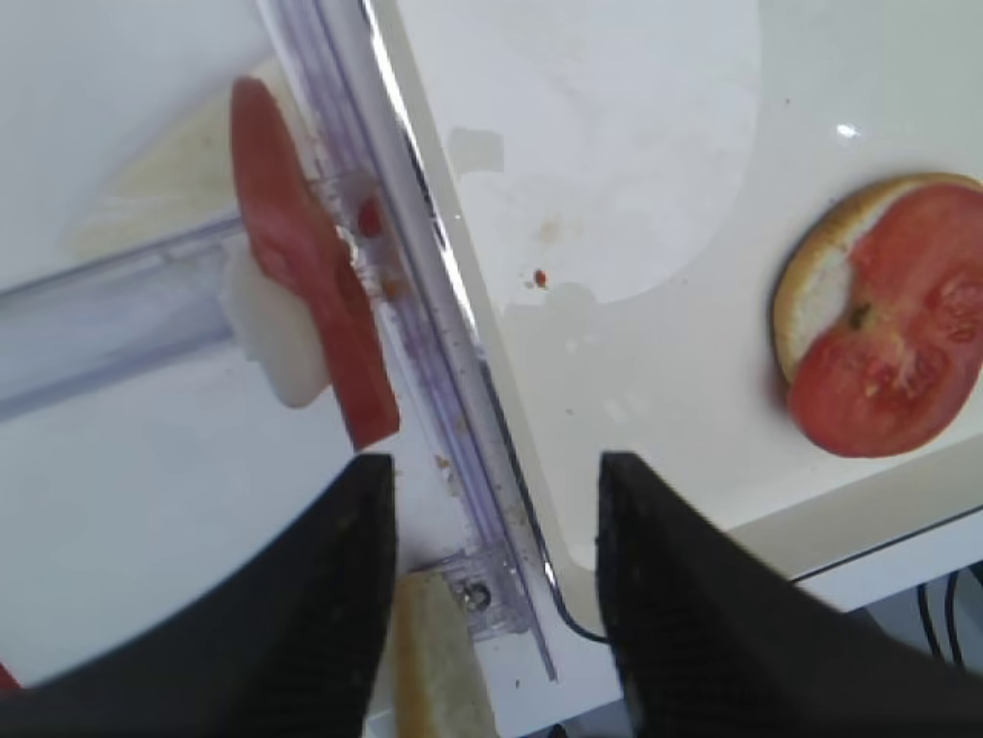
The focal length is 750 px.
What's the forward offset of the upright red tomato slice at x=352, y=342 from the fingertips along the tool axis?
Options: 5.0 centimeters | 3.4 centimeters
5.0 centimeters
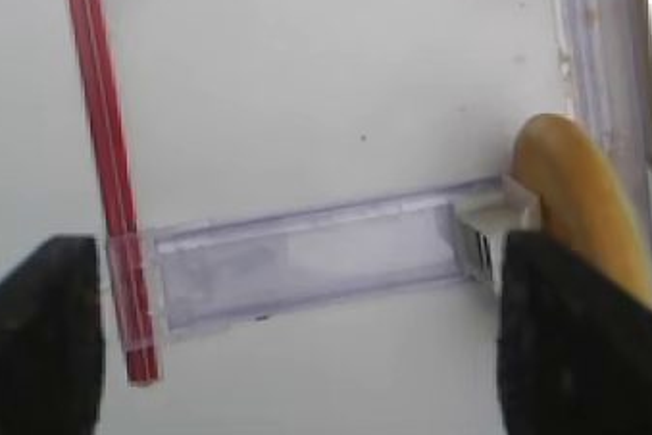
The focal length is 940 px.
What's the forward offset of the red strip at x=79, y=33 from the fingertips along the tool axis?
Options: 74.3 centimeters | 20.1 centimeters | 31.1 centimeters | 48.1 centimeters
20.1 centimeters
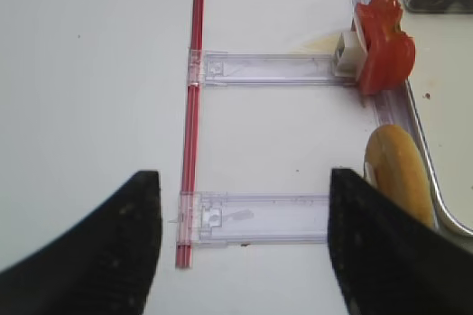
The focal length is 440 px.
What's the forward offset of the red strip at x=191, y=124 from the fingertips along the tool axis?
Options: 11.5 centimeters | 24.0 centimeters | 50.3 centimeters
24.0 centimeters
